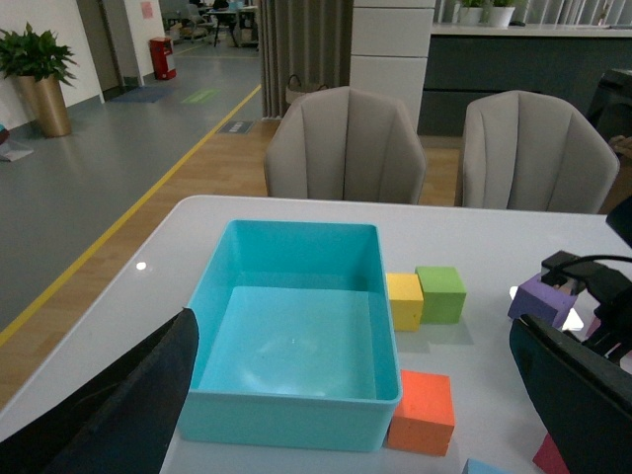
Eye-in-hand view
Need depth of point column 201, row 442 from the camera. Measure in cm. 42.9 cm.
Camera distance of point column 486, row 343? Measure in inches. 21.8 in or so.
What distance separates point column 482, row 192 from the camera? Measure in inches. The camera is 41.4 in from point column 482, row 192.
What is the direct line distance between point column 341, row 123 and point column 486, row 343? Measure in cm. Somewhere around 69.0 cm.
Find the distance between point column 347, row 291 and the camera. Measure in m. Approximately 0.646 m.
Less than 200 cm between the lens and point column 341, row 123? Yes.
